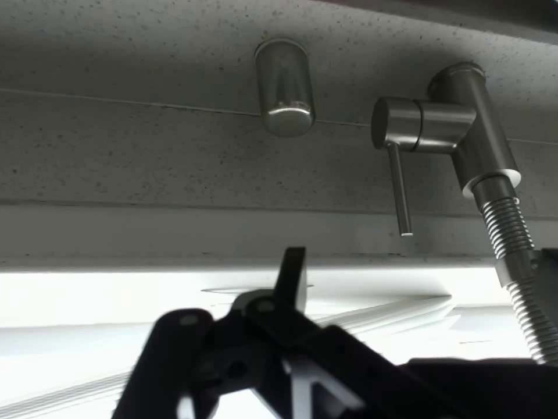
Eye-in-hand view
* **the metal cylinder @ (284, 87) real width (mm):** 42
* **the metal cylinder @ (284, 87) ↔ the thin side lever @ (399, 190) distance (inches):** 4.7
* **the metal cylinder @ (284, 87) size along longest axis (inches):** 3.1
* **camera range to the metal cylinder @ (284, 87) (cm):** 32.5
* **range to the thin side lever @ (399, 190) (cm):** 33.5
